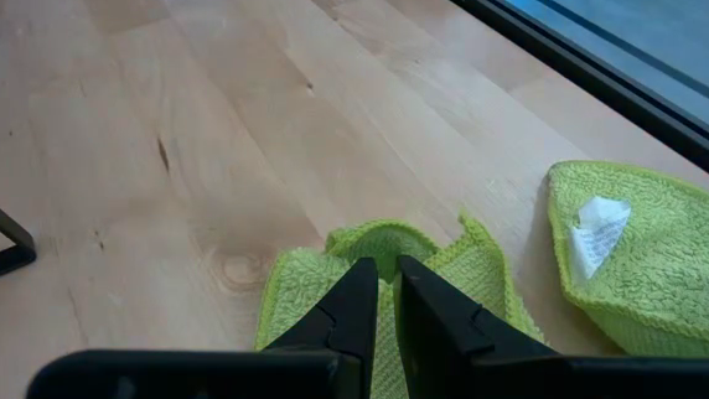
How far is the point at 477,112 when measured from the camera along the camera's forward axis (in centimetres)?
22.9

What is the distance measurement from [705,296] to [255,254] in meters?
0.163

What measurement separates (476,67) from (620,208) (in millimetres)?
132

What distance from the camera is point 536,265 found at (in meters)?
0.168

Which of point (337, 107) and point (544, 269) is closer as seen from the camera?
point (544, 269)

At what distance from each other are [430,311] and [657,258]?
124 mm

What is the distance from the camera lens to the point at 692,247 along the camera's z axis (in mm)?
155

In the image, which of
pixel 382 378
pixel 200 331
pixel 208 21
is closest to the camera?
pixel 382 378

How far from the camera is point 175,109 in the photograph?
220 mm

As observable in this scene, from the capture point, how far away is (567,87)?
0.812 ft

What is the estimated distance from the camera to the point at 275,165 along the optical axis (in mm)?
197

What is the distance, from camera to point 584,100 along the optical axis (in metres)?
0.240

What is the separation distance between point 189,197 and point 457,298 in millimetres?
143

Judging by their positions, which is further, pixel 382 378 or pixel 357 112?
pixel 357 112

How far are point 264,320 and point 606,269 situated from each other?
0.122 m

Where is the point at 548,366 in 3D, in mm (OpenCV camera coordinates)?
(18, 16, 38)

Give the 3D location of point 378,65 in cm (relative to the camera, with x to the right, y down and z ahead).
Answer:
(1.5, -8.4, 25.2)

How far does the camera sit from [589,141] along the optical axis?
21.7cm

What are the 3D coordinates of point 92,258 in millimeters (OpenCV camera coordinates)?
(-108, 24, 162)

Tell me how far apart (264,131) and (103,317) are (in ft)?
0.369

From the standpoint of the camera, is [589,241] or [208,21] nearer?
[589,241]

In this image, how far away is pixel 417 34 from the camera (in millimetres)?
277

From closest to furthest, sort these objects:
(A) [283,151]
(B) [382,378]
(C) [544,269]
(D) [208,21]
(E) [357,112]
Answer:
(B) [382,378] < (C) [544,269] < (A) [283,151] < (E) [357,112] < (D) [208,21]
